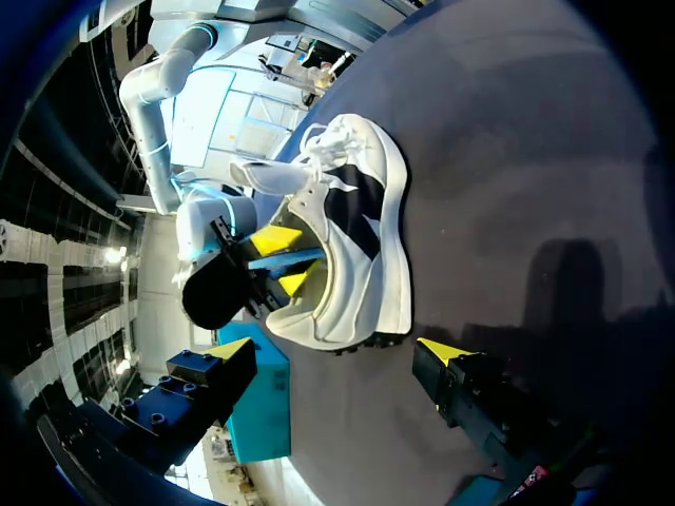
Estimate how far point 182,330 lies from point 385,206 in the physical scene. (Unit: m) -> 7.76 meters.
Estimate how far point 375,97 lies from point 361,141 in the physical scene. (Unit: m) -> 0.15 meters.
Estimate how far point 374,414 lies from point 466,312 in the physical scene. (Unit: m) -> 0.16 meters.
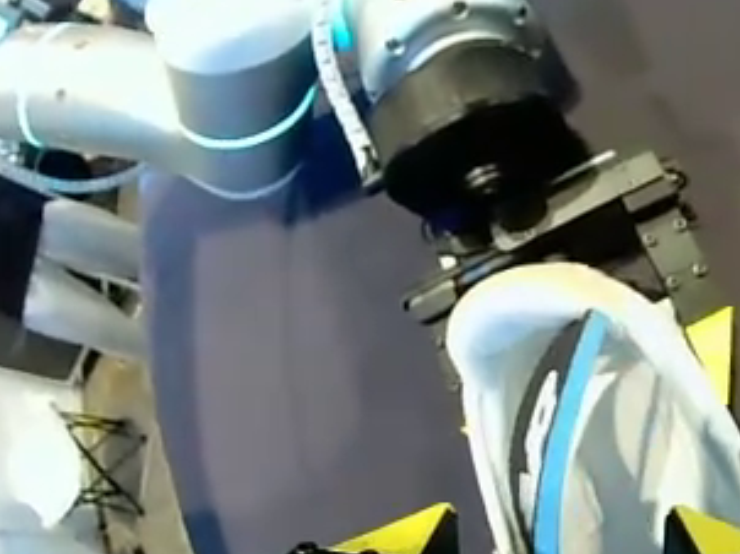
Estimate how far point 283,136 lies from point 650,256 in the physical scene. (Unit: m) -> 0.24 meters.
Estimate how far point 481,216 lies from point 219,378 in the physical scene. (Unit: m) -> 0.30 meters.
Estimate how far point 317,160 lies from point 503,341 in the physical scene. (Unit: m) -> 0.31 meters.
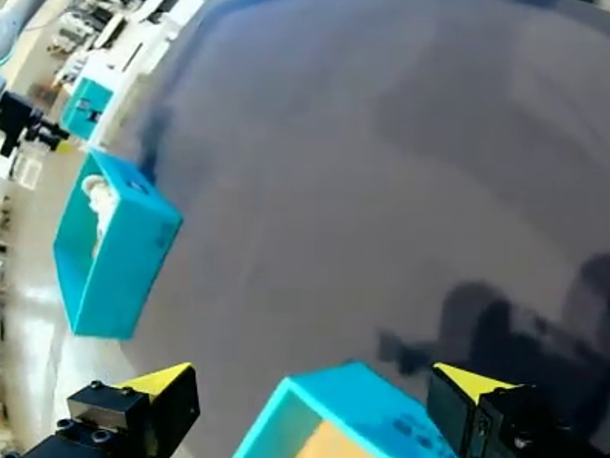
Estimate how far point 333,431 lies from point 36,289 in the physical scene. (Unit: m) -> 5.77 meters.
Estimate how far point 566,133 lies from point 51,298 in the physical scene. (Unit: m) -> 4.87 meters.
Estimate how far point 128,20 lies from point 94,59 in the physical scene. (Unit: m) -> 1.71 meters.
